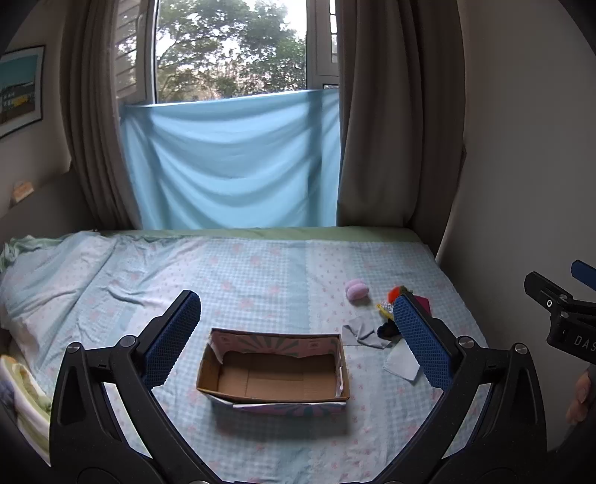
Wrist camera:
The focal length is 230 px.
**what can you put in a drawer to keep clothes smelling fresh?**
a lavender sachet

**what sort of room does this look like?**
it looks like a bedroom with a window behind the bed.

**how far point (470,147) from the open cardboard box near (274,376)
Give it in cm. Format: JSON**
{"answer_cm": 110.4}

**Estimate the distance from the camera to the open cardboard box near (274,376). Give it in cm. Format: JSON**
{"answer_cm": 48.4}

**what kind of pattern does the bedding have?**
pale checks with small prints

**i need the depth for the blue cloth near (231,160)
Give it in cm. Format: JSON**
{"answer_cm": 112.5}

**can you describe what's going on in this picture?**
an empty open cardboard box sits on a bed with light patterned bedding, next to a small pile of colorful soft-looking items. behind it is a window with dark curtains and a light blue cloth across the lower part, with trees outside. black gripper arms with blue pads reach in from the bottom.

